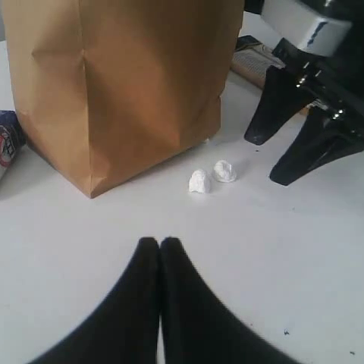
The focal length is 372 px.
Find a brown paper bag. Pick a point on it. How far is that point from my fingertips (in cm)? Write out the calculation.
Where the fingertips would meet: pixel (159, 265), depth ≈ 12.0 cm
Brown paper bag: pixel (118, 84), depth ≈ 31.4 cm
Ahead = object depth - fingertip depth = 31.4 - 12.0 = 19.4 cm
Right of the fingertips ≈ -3.2 cm
Down from the fingertips ≈ -10.0 cm
Straight-line distance = √(ahead² + right² + down²) = √(19.4² + (-3.2)² + (-10.0)²) = 22.1 cm
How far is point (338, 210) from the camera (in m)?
0.356
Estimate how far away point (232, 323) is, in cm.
7.2
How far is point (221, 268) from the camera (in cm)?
30.2
